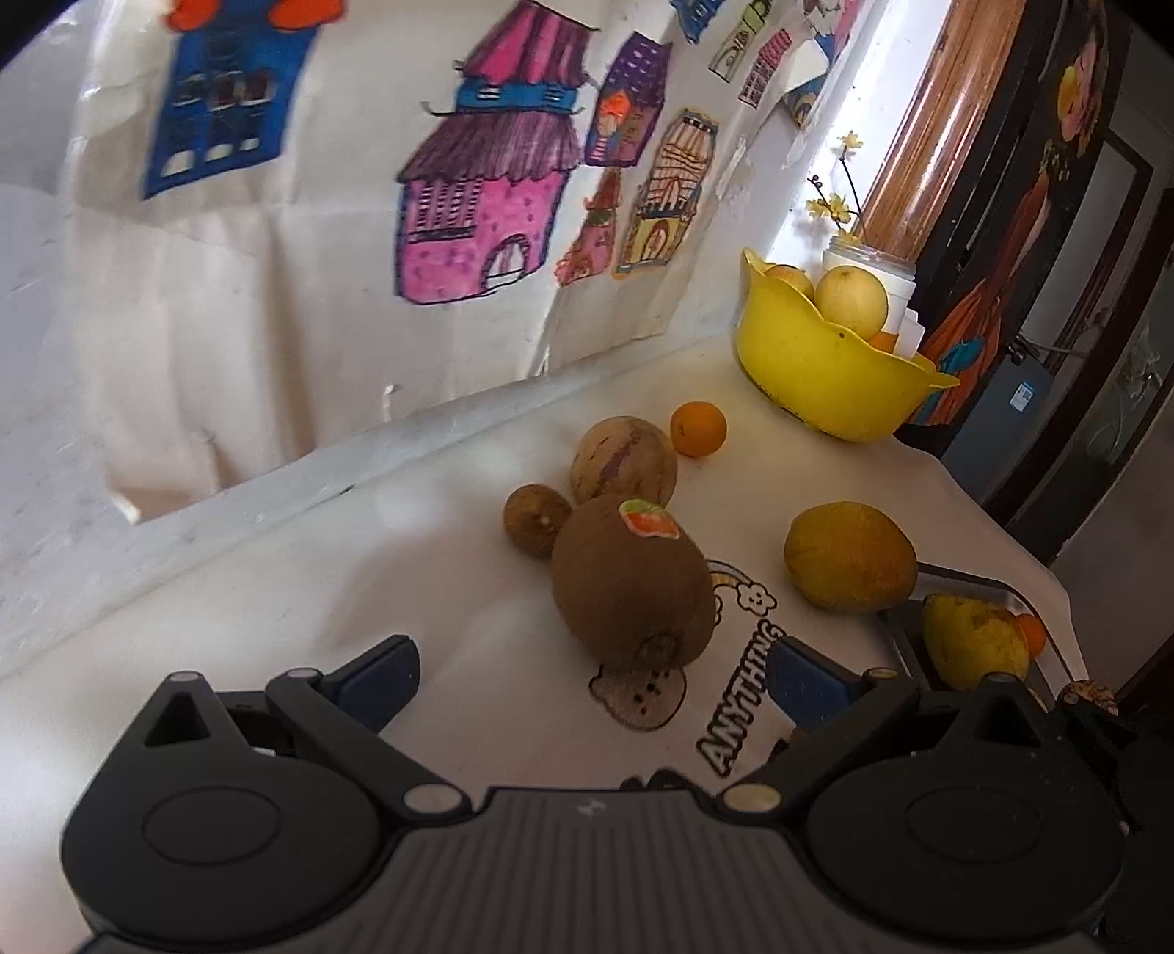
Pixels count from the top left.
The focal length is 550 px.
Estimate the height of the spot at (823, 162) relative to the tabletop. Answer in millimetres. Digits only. 215
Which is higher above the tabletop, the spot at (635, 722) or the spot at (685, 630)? spot at (685, 630)
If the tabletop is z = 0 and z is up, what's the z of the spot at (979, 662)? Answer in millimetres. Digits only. 33
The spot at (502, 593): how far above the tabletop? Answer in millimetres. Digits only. 0
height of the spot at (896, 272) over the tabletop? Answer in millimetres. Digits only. 153
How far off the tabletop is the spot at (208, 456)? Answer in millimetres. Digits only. 58
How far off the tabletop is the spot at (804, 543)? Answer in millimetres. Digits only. 27
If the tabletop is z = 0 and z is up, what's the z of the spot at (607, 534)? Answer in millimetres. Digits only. 44
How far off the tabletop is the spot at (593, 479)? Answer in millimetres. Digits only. 18
